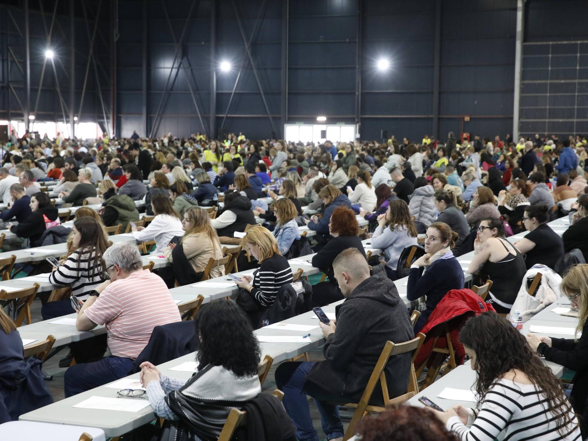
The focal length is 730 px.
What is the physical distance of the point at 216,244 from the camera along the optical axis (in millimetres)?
6351

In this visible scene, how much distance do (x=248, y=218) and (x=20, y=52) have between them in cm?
2256

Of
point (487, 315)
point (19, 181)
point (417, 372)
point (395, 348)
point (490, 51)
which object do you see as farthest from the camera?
point (490, 51)

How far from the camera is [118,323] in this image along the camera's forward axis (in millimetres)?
3967

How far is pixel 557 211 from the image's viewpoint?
1034cm

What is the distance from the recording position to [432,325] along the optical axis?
414 cm

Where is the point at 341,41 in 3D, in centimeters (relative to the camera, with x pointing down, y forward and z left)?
(-687, 2788, -182)

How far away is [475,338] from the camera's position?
2.65 meters

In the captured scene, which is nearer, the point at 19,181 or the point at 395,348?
the point at 395,348

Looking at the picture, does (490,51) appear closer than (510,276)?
No

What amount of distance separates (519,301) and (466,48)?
2287cm

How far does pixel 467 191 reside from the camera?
1085 cm

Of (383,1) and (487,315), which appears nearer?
(487,315)

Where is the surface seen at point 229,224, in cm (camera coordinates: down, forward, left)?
(4, 812, 72)

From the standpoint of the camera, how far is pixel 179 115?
100ft

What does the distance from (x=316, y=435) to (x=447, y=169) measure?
8.31m

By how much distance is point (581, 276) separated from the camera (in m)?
3.66

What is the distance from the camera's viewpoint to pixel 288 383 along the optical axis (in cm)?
394

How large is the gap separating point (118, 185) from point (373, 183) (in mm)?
4282

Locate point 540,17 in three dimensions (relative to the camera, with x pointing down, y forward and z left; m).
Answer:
(-7.00, 25.11, -8.50)

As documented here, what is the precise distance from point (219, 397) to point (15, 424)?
80 centimetres

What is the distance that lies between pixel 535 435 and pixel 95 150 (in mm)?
16085

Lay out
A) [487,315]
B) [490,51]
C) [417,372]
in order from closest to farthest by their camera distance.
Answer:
1. [487,315]
2. [417,372]
3. [490,51]
